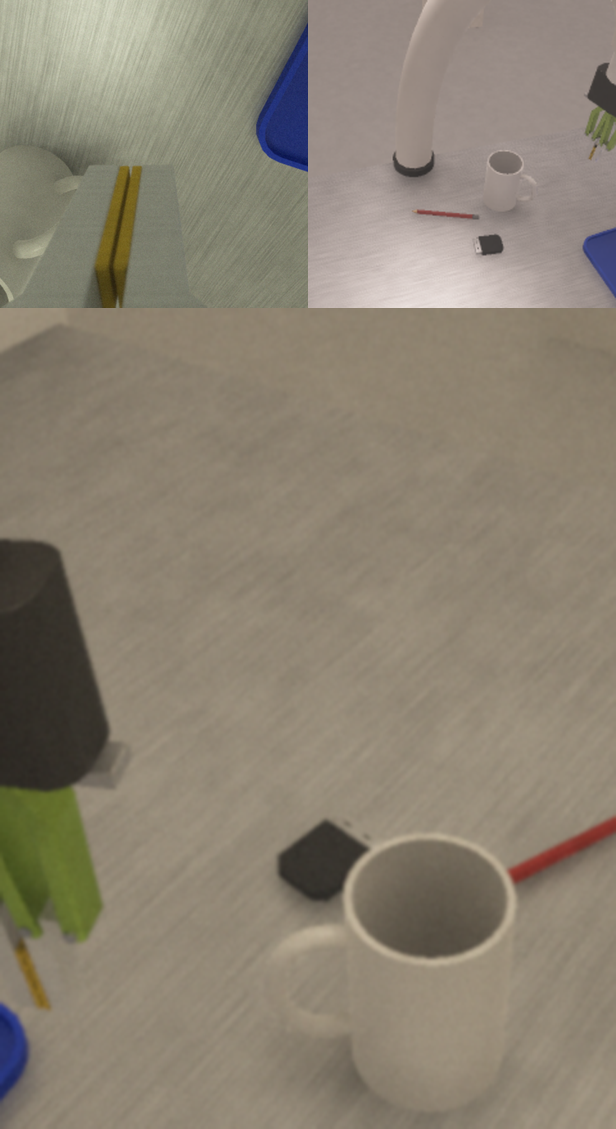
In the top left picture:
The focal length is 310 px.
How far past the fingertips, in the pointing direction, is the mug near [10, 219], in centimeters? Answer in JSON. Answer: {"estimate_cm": 7.3}
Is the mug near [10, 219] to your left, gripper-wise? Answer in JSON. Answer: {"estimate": true}
